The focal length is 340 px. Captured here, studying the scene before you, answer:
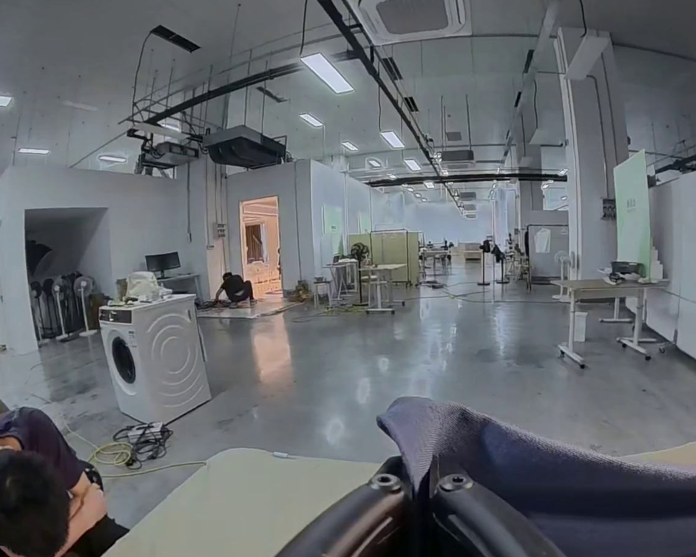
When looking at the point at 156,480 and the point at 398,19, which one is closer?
the point at 156,480

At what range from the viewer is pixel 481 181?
6.64 m

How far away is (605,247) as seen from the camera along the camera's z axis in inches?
177.96

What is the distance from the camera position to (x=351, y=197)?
7745 mm

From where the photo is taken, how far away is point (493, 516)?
60mm

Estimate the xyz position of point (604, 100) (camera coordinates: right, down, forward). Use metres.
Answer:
(4.163, -3.236, 4.312)

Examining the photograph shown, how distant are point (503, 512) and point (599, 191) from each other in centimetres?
620.5

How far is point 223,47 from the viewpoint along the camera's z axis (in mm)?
4806

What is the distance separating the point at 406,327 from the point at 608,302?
130.53 inches

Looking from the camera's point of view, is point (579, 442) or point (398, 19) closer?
point (579, 442)

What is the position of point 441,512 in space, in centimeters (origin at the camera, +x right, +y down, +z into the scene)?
(2.1, 5.8, 7.0)

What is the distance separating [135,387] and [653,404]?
360.2 cm

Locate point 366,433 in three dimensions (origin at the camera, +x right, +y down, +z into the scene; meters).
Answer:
(0.085, 0.933, 1.958)

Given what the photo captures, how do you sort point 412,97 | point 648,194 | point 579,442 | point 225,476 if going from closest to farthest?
1. point 225,476
2. point 579,442
3. point 648,194
4. point 412,97

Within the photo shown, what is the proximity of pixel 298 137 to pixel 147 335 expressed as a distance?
20.505ft

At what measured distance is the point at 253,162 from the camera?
7.10 metres

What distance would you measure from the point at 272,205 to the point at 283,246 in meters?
0.98

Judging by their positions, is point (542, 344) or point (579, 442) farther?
point (542, 344)

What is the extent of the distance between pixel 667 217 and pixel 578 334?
166.5cm

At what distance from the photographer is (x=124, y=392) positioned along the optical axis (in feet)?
7.17

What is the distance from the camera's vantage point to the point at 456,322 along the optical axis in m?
4.49

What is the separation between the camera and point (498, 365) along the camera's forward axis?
2839 mm

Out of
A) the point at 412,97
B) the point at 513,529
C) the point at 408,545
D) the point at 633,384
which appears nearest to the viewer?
the point at 513,529
